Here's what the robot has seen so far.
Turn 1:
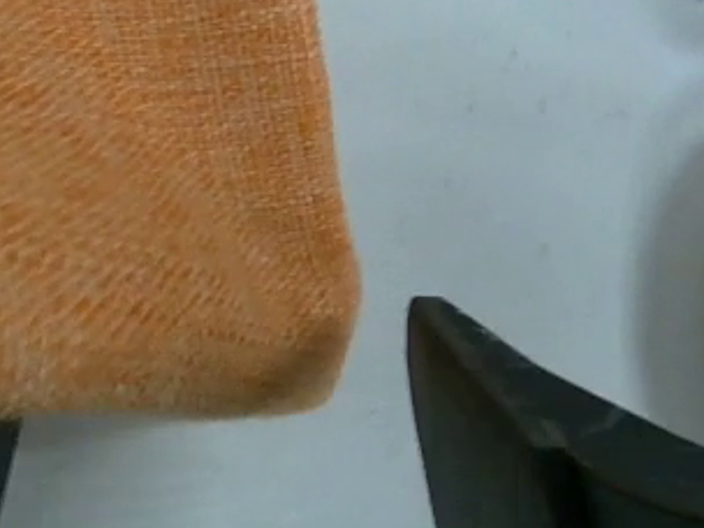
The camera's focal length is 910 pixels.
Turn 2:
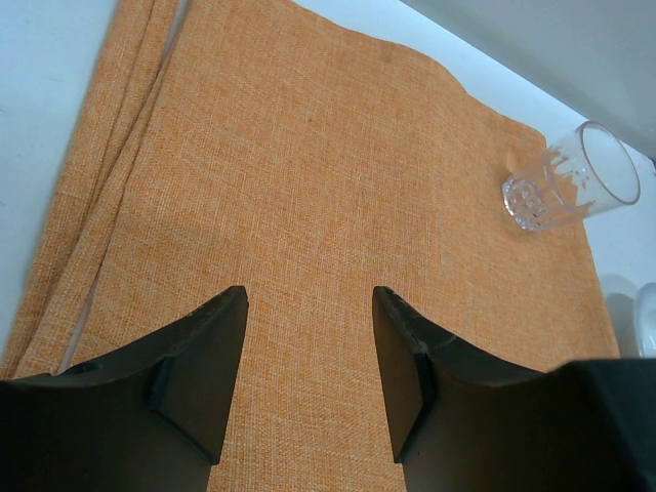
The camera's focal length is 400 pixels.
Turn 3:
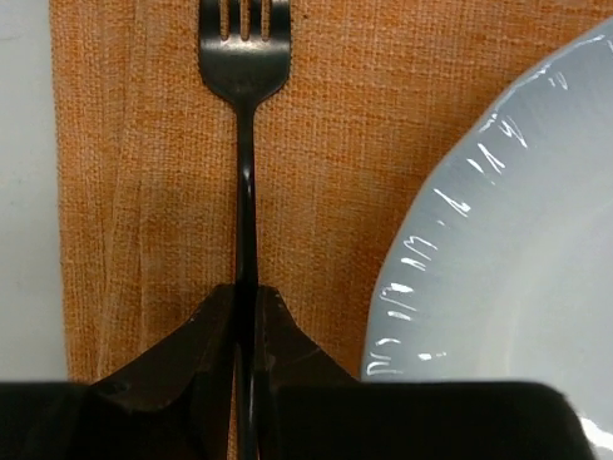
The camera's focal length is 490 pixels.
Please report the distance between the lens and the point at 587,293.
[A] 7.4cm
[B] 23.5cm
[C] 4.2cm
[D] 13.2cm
[D]
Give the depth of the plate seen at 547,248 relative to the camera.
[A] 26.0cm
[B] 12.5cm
[B]
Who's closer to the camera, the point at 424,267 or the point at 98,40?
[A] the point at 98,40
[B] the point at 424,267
[B]
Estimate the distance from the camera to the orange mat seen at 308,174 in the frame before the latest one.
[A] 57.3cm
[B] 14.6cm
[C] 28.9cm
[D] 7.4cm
[C]
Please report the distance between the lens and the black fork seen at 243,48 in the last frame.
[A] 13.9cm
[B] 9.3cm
[A]
